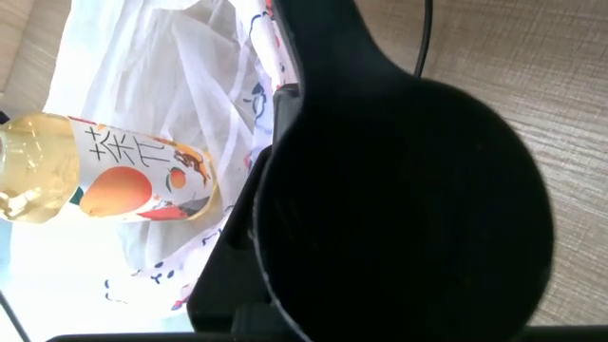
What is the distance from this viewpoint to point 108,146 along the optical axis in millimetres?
199

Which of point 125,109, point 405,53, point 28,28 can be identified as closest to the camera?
point 405,53

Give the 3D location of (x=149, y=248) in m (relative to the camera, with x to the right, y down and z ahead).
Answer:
(-0.149, 0.079, 0.300)

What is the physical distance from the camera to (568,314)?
0.160 metres

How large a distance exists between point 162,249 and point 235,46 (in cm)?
20.2

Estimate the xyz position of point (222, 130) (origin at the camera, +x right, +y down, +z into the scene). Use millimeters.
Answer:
(-72, -33, 279)

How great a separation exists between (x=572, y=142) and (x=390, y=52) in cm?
12.1

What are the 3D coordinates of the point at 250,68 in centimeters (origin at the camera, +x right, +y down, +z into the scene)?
(-4.6, -8.7, 27.5)

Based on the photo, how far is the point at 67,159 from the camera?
0.176 metres

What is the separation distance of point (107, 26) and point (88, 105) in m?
0.075

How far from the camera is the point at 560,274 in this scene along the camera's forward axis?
164 mm

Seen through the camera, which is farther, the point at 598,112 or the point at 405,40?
the point at 405,40

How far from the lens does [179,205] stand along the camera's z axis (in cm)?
24.8

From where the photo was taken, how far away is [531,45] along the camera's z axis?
0.183 meters

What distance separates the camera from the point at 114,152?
20.1 cm

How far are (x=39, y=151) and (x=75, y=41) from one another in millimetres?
157

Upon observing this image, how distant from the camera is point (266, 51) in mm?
174

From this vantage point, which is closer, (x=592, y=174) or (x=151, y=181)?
(x=592, y=174)

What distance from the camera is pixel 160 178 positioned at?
0.225 metres

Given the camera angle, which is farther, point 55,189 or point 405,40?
point 405,40

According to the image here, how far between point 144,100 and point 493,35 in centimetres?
30.8

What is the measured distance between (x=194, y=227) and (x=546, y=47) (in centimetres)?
28.9

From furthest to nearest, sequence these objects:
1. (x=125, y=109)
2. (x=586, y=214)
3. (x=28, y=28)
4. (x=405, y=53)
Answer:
(x=28, y=28)
(x=125, y=109)
(x=405, y=53)
(x=586, y=214)
